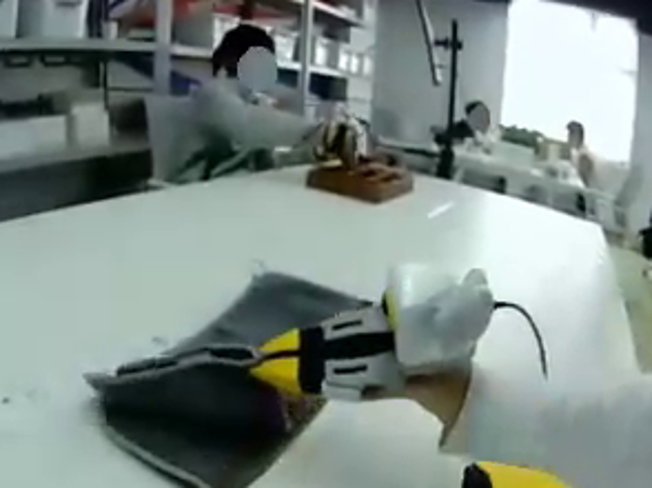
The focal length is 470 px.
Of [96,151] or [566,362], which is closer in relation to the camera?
[566,362]

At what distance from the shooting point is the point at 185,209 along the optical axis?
1067 mm

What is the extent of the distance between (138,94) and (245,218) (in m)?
2.316

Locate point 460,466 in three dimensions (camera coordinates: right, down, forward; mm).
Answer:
(139, 201, 398)

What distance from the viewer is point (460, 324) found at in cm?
30.7

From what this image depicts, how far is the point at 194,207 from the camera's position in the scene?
1.092m

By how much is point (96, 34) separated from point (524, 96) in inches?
198.64

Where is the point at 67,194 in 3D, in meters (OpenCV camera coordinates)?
(-1.581, -0.330, 2.591)

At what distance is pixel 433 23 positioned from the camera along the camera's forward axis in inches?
231.85

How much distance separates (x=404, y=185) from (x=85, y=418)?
1.315 meters

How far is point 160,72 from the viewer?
2.313 meters

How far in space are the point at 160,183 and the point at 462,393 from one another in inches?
62.33

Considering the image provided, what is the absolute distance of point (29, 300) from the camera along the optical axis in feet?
1.801

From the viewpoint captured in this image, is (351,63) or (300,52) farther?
(351,63)

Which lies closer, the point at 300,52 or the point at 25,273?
the point at 25,273

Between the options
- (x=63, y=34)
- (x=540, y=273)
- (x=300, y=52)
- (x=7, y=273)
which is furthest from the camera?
(x=300, y=52)

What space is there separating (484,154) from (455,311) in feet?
11.763

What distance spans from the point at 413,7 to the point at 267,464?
6.483 meters

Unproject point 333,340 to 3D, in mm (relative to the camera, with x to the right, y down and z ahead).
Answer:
(8, 77, 380)

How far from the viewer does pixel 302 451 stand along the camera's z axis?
0.392 metres

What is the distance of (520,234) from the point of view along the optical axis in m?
1.287

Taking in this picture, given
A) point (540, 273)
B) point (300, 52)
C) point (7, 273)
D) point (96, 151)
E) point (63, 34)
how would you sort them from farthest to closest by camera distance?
point (300, 52)
point (96, 151)
point (63, 34)
point (540, 273)
point (7, 273)

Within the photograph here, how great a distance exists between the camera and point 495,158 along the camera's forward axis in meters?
3.446
